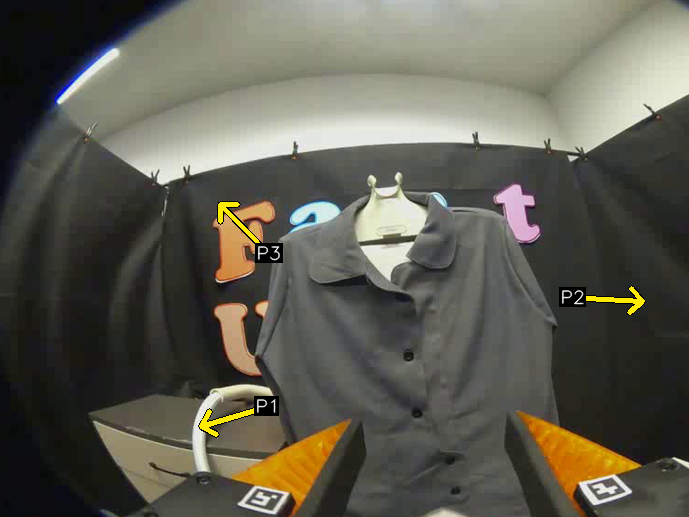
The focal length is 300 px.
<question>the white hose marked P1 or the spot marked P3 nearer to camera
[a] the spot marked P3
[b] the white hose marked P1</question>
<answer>b</answer>
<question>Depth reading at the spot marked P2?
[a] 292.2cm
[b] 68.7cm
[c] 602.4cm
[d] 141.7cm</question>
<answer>b</answer>
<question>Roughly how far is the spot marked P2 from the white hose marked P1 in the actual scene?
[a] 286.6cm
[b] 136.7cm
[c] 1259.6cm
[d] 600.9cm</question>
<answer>b</answer>
